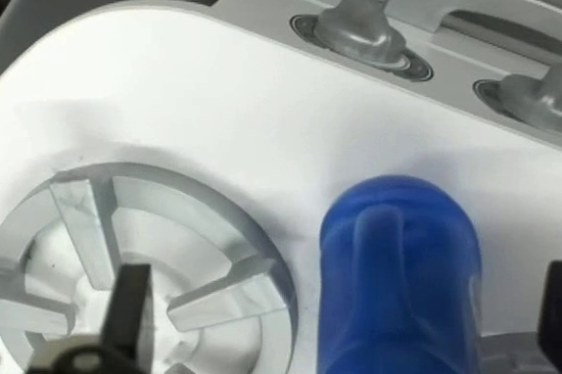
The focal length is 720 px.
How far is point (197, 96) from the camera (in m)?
0.244
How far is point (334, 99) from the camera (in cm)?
23.5
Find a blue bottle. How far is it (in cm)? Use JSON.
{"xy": [399, 246], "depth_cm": 20.3}
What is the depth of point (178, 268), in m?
0.265
